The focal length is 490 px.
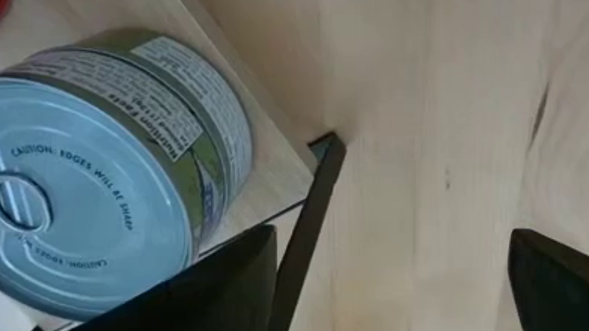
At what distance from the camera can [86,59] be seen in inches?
5.88

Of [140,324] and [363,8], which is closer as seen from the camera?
[140,324]

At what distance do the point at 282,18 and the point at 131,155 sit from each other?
0.350ft

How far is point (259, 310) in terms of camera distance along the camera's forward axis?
0.309 ft

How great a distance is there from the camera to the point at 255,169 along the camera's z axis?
0.662 ft

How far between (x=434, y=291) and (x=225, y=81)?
0.548 ft

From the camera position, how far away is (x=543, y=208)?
226mm

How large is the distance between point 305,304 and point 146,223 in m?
0.168

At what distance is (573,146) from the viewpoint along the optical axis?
0.208 meters

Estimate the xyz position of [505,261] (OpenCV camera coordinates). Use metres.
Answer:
(0.111, 0.050, 0.245)

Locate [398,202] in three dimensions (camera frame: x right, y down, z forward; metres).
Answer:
(0.053, 0.019, 0.244)

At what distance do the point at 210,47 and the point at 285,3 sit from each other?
0.157 feet

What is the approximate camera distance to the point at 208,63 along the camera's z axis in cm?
18.1

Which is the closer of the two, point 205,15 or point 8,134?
point 8,134

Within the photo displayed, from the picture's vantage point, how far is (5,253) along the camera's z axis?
0.548 feet

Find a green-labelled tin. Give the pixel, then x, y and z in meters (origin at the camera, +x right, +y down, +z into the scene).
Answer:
[73, 173], at (-0.063, 0.002, 0.147)

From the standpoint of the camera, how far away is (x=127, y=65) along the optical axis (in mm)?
153

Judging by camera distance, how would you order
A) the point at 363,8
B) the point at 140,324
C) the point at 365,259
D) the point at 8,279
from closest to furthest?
the point at 140,324, the point at 8,279, the point at 363,8, the point at 365,259
